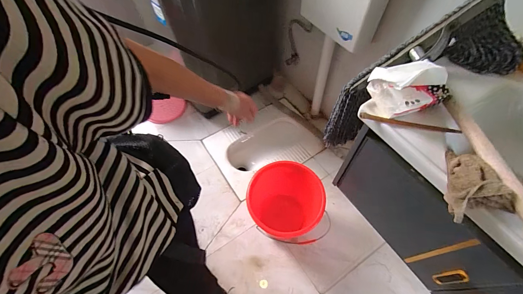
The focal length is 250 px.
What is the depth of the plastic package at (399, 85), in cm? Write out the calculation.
Opposite edges: (360, 107), (449, 93)
True span ≈ 18.0 cm
Apparent span = √((449 − 360)² + (107 − 93)²) = 90 px
Distance = focal length × true span ÷ apparent span = 250 × 18.0 ÷ 90 = 50.0 cm
